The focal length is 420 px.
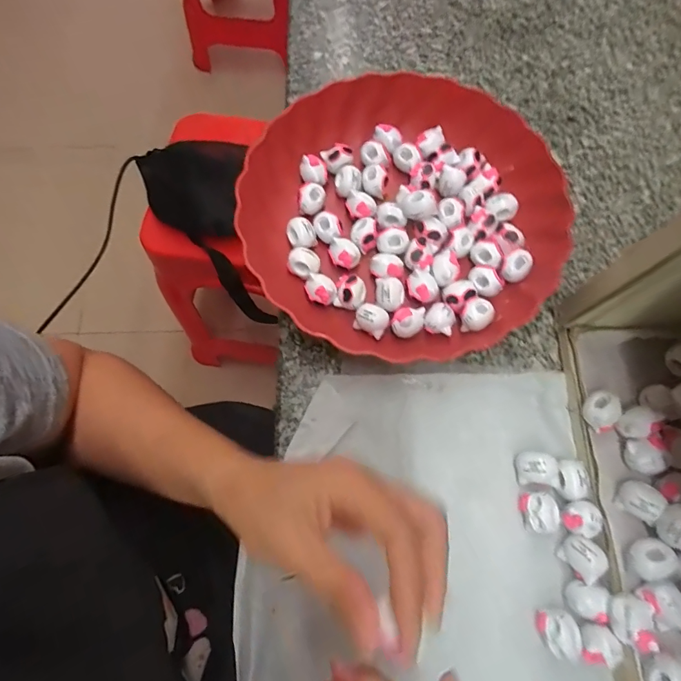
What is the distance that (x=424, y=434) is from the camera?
0.291 meters

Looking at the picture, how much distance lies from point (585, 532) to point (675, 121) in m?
0.393

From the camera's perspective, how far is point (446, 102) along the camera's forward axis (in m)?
0.349

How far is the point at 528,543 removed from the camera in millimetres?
279

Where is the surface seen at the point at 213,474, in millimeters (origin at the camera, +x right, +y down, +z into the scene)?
(-66, 70, 218)

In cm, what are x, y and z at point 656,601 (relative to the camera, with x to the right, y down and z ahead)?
(18.5, 15.3, 24.4)

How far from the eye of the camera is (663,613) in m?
0.244

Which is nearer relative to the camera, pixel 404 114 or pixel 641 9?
pixel 404 114

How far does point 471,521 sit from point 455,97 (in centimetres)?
33.0

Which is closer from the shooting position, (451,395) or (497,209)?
(451,395)

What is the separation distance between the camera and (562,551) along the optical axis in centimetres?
27.4

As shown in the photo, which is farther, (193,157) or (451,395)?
(193,157)

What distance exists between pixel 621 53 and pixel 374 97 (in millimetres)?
282

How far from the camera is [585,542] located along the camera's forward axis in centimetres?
26.5

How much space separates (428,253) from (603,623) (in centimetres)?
26.4

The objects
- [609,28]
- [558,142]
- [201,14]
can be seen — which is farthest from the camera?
[201,14]

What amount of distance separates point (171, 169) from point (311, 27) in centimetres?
31.7

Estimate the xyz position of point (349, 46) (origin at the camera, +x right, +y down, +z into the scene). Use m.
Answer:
(0.010, -0.301, 0.427)

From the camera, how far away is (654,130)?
1.290 feet

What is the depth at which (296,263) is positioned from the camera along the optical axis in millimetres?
324

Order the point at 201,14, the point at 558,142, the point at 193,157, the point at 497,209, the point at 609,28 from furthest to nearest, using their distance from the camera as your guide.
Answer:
the point at 201,14, the point at 193,157, the point at 609,28, the point at 558,142, the point at 497,209

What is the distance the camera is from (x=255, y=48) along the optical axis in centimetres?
148.2

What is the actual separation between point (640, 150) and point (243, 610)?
0.505 meters
